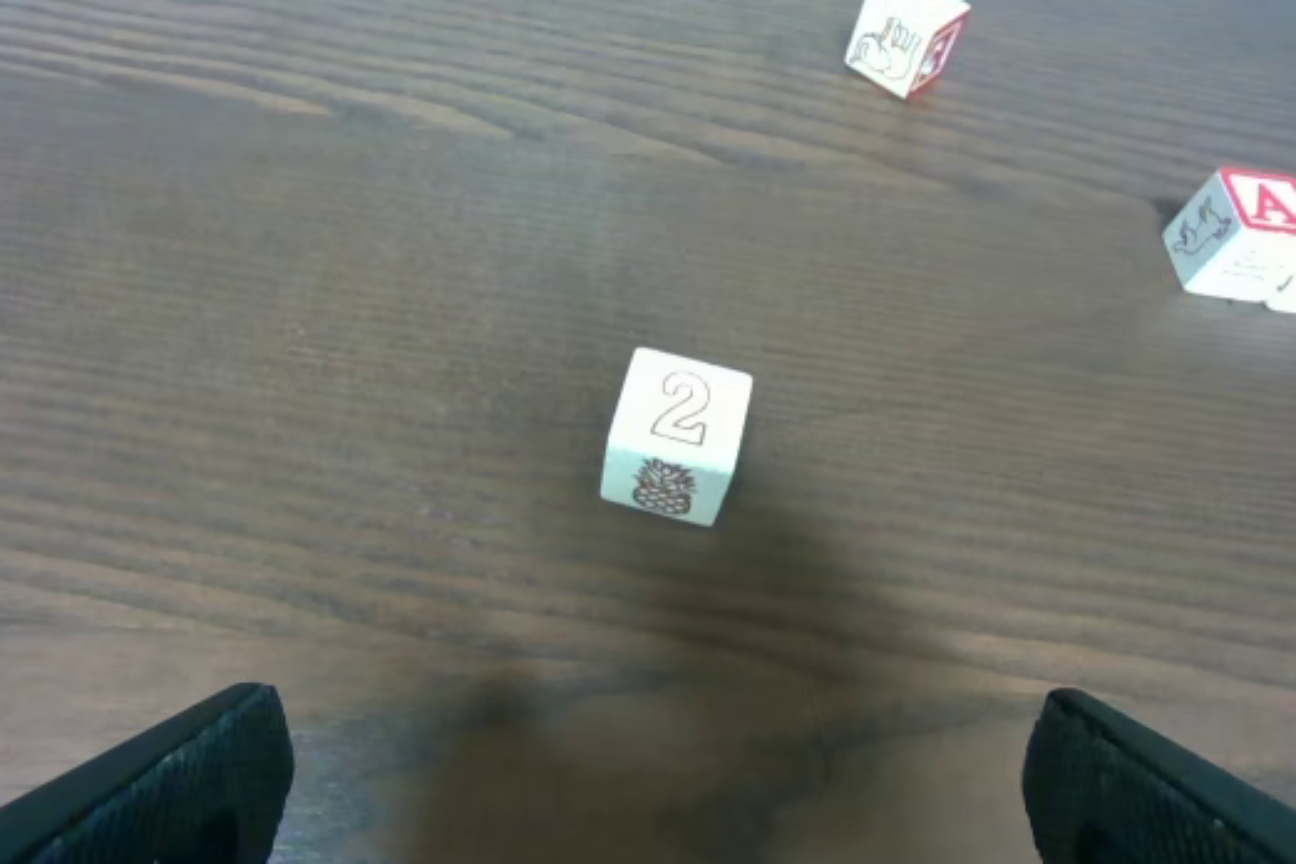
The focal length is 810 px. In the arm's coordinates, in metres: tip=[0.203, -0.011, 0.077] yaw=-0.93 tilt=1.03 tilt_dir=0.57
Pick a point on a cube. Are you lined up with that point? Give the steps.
Cube: pixel (1245, 234)
Where the gripper would land if lowered vertically: (593, 825)
Gap right in the image ≈ 0.199 m
Gap up in the image ≈ 0.172 m
Image right, in the arm's axes = (cos(yaw), sin(yaw)) = (cos(-0.93), sin(-0.93)) = (0.598, -0.802)
Image up, in the arm's axes = (-sin(yaw), cos(yaw)) = (0.802, 0.598)
Move = gap right × image right + gap up × image up = 0.199 × (0.598, -0.802) + 0.172 × (0.802, 0.598) = (0.257, -0.057) m
New position = tip + move = (0.203, -0.011) + (0.257, -0.057) = (0.460, -0.068) m
Length of the move = √(0.257² + (-0.057)²) = 0.263 m
Lined up (within 0.02 m)? 0.263 ≥ 0.02, so no
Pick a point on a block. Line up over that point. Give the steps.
Block: pixel (676, 433)
Where the gripper would land if lowered vertically: (593, 825)
Gap right in the image ≈ 0.014 m
Gap up in the image ≈ 0.079 m
Image right, in the arm's axes = (cos(yaw), sin(yaw)) = (cos(-0.93), sin(-0.93)) = (0.598, -0.802)
Image up, in the arm's axes = (-sin(yaw), cos(yaw)) = (0.802, 0.598)
Move = gap right × image right + gap up × image up = 0.014 × (0.598, -0.802) + 0.079 × (0.802, 0.598) = (0.072, 0.036) m
New position = tip + move = (0.203, -0.011) + (0.072, 0.036) = (0.275, 0.025) m
Length of the move = √(0.072² + 0.036²) = 0.080 m
Lined up to begin with (within 0.02 m)? 0.080 ≥ 0.02, so no
